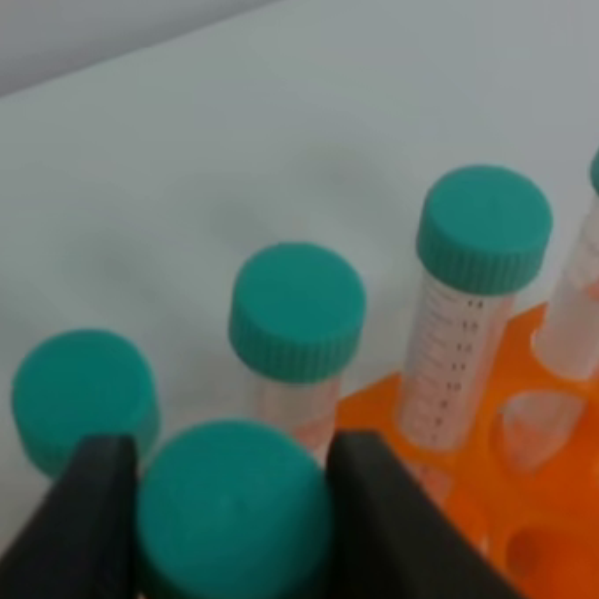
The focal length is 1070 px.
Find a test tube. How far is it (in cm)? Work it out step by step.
Pixel: (233, 536)
Opposite edges: (140, 544), (330, 544)
Span in pixels = 330 - 140 = 190 px
Real span ≈ 1.8 cm
Distance from the camera = focal length × real span / span in pixels = 1070 × 1.8 / 190 = 10.1 cm
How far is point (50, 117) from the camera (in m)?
0.423
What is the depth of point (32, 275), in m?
0.368
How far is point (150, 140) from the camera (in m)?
0.411
